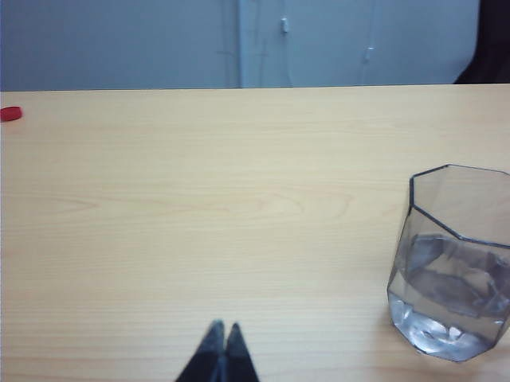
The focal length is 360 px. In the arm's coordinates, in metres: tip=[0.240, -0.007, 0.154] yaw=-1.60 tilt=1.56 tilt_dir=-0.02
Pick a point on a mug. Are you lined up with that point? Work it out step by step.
Mug: pixel (453, 263)
Where the gripper would land if it went straight down: below the picture
Gap right in the picture ≈ 0.105 m
Gap up in the picture ≈ 0.081 m
Picture right, in the arm's axes = (cos(yaw), sin(yaw)) = (cos(-1.60), sin(-1.60)) = (-0.029, -1.000)
Picture up, in the arm's axes = (-sin(yaw), cos(yaw)) = (1.000, -0.029)
Move = gap right · picture right + gap up · picture up = 0.105 · (-0.029, -1.000) + 0.081 · (1.000, -0.029) = (0.078, -0.107) m
Target = tip + move = (0.240, -0.007) + (0.078, -0.107) = (0.318, -0.114) m
Distance to move = √(0.078² + (-0.107)²) = 0.132 m
Lined up (within 0.02 m)? 0.132 ≥ 0.02, so no
